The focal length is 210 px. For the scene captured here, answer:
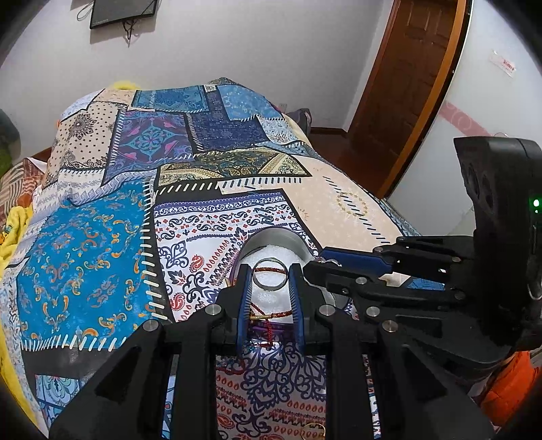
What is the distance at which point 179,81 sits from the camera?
3.380 feet

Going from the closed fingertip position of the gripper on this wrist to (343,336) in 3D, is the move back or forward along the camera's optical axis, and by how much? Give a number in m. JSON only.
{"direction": "back", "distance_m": 0.068}

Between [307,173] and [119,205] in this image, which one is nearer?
[119,205]

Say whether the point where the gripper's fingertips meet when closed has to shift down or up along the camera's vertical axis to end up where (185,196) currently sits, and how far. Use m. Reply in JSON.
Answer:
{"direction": "up", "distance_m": 0.060}

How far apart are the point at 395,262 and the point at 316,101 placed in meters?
1.91

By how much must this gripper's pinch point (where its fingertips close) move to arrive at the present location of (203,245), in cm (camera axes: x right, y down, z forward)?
(-6.6, -0.8, 6.2)

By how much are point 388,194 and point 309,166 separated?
1.05 metres

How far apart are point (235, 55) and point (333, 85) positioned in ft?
3.22

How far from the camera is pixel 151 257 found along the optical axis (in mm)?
171

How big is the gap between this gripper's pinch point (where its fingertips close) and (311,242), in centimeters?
11.3

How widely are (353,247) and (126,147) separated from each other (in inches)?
19.20

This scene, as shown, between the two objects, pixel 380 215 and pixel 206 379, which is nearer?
pixel 206 379

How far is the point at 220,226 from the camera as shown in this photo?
21.9 centimetres

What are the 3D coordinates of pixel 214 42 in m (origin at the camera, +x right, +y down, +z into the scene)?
(-0.360, -1.103, 0.926)

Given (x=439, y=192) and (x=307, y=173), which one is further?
(x=439, y=192)

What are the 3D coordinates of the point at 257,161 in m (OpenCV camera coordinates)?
(-0.023, -0.092, 0.331)

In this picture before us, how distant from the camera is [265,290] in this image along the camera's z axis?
150mm

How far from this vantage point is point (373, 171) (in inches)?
69.50

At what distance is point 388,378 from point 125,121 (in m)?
0.62

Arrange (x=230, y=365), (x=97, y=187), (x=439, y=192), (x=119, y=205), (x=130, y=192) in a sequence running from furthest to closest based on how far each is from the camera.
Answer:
(x=439, y=192)
(x=97, y=187)
(x=130, y=192)
(x=119, y=205)
(x=230, y=365)

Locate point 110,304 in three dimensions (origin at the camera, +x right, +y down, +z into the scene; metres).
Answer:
(-0.145, 0.078, 0.133)

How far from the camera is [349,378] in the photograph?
0.04 metres

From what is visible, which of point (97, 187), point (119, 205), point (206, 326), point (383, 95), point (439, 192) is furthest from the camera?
point (383, 95)

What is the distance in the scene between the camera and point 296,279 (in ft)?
0.35

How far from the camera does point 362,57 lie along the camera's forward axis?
1.41 metres

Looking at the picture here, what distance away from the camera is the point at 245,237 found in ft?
0.72

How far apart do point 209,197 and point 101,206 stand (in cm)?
16.7
